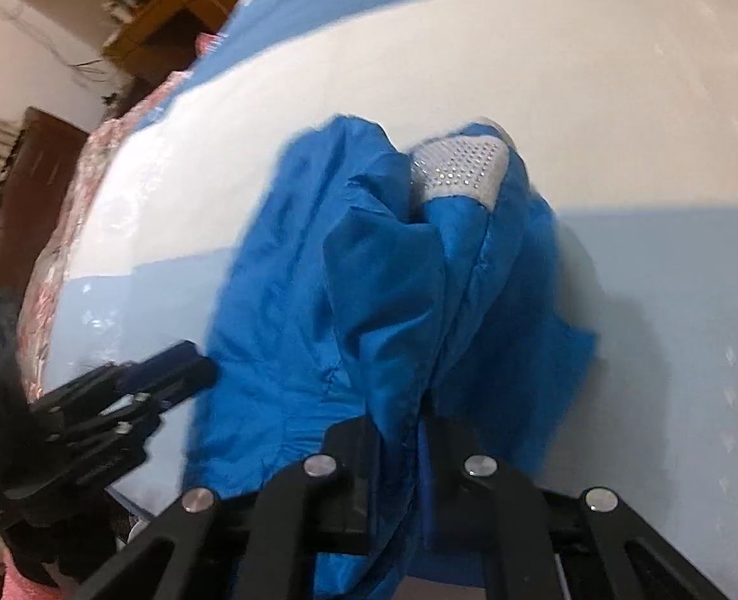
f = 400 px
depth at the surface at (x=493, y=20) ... 0.345m
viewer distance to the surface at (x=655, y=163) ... 0.235m
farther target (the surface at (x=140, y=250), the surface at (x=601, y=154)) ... the surface at (x=140, y=250)
